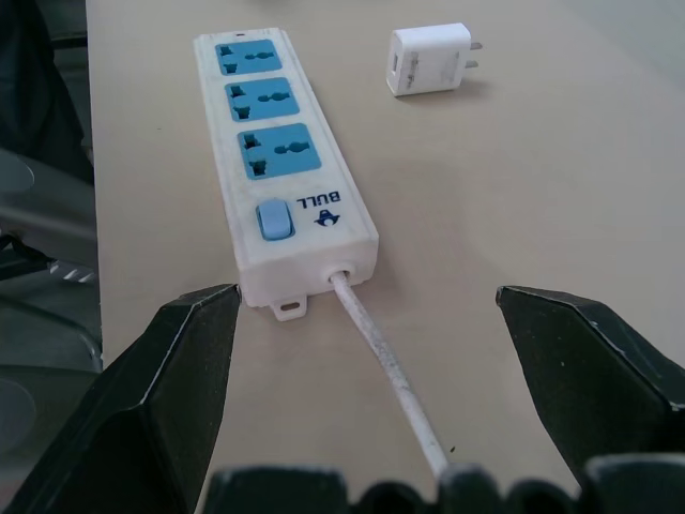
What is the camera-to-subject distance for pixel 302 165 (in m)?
0.170

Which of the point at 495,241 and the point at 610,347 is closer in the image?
the point at 610,347

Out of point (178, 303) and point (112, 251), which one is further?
point (112, 251)

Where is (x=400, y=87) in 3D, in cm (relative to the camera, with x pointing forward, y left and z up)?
(22.7, -3.4, 9.2)

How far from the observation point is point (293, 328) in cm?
16.3

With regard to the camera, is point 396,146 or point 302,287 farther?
point 396,146

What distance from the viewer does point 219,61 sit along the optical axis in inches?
8.33

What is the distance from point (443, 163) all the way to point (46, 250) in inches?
14.98

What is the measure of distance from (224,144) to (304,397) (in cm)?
10.7

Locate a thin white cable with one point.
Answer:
(383, 365)

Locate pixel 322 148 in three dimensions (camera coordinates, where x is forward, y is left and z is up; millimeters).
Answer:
(177, 6, 46)

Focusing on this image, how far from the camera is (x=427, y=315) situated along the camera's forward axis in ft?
0.527

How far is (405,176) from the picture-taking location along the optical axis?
20.7 centimetres

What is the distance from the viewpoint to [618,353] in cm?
6.4

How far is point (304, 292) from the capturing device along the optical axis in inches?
6.15

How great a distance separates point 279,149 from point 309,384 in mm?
96

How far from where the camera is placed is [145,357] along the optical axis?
0.063 m

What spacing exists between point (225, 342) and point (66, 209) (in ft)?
1.304
